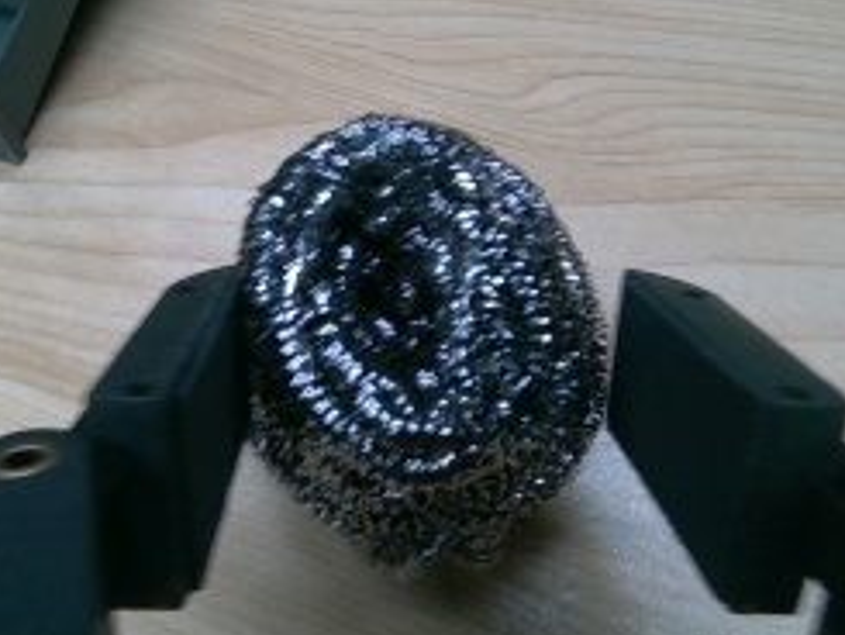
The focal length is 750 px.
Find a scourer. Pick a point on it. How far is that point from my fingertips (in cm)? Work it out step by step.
Where the fingertips would meet: at (430, 343), depth ~ 11.2 cm
Scourer: at (425, 326), depth ~ 8.8 cm
Forward = object depth - fingertip depth = 8.8 - 11.2 = -2.4 cm
Right of the fingertips ~ -0.2 cm
Down from the fingertips ~ -0.3 cm
Total distance = sqrt(forward**2 + right**2 + down**2) = sqrt((-2.4)**2 + (-0.2)**2 + (-0.3)**2) = 2.4 cm
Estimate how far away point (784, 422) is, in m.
0.068
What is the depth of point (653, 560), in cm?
11.9
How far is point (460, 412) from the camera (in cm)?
8.1
